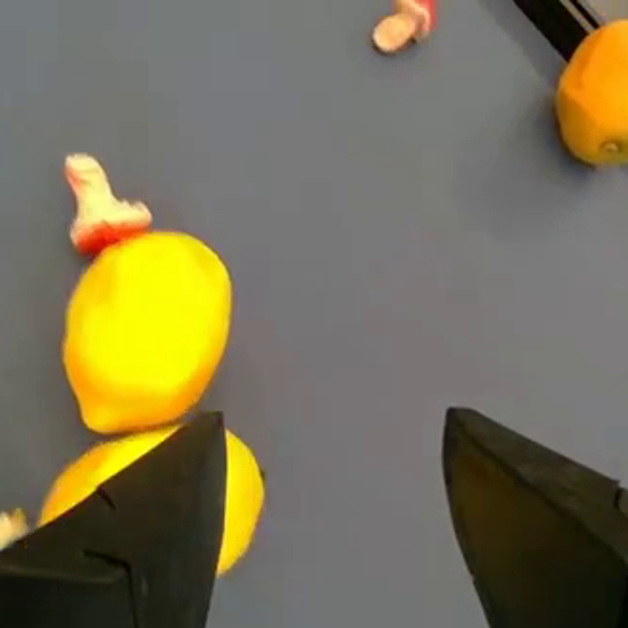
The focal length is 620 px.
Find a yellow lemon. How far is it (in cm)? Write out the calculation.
Location: (149, 305)
Opposite edges: (147, 235), (147, 427)
Size in pixels = 427 - 235 = 192 px
Real size: about 6.2 cm
Distance from the camera = focal length * real size / size in pixels = 620 * 6.2 / 192 = 20.0 cm
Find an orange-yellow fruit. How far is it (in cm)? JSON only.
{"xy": [619, 86], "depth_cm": 28.9}
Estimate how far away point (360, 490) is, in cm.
23.2
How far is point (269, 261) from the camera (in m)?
0.257
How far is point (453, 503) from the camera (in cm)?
10.2
